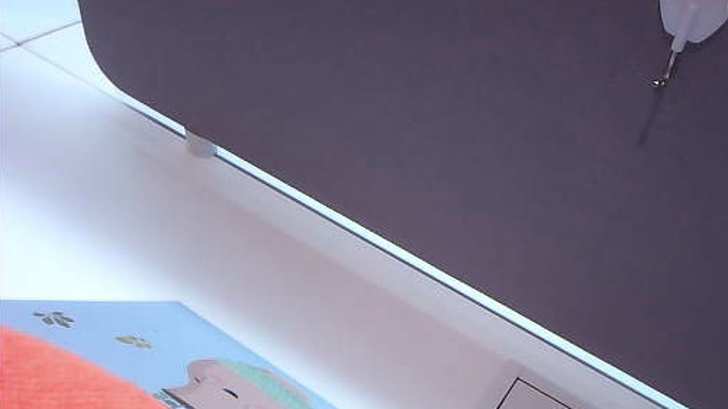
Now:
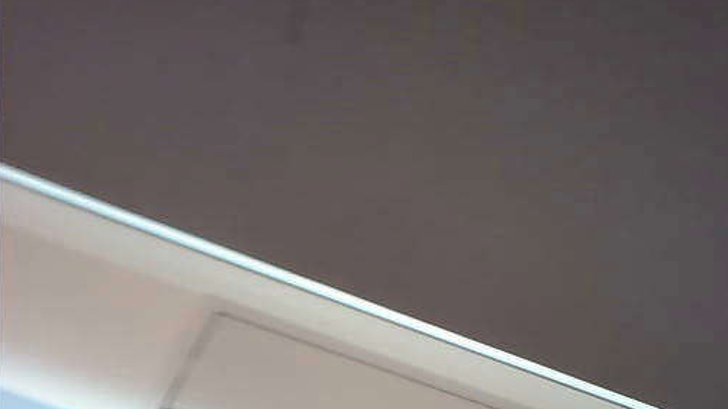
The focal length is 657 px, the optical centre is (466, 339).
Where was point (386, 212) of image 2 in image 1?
[704, 306]
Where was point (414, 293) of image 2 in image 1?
[714, 390]
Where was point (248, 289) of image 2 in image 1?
[548, 360]
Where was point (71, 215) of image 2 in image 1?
[413, 276]
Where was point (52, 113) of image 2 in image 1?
[422, 192]
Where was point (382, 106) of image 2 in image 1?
[726, 206]
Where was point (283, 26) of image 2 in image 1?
[644, 130]
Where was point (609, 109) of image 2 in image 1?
out of view
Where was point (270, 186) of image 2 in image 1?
[593, 270]
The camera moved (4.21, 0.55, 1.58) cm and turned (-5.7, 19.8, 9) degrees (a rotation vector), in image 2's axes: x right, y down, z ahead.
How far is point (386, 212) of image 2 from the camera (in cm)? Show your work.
In image 1: (704, 306)
Lens distortion: small
Corrected for the turn = (704, 306) rotated by (5.7, -19.8, -9) degrees = (457, 226)
Parallax in x = 457 - 386 = 71 px
Pixels from centre = 457 - 466 = -9 px
Depth = (focal length · move right - pixels from centre · move ahead) / parallax = (657 · 4.21 - (-9) · 1.58) / 71 = (2765.97 - (-14.22)) / 71 = 2780.19 / 71 = 39.2 cm
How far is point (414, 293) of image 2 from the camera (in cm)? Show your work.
In image 1: (714, 390)
Lens distortion: small
Corrected for the turn = (714, 390) rotated by (5.7, -19.8, -9) degrees = (476, 303)
Parallax in x = 476 - 414 = 62 px
Pixels from centre = 476 - 466 = 10 px
Depth = (focal length · move right - pixels from centre · move ahead) / parallax = (657 · 4.21 - 10 · 1.58) / 62 = (2765.97 - 15.8) / 62 = 2750.17 / 62 = 44.4 cm
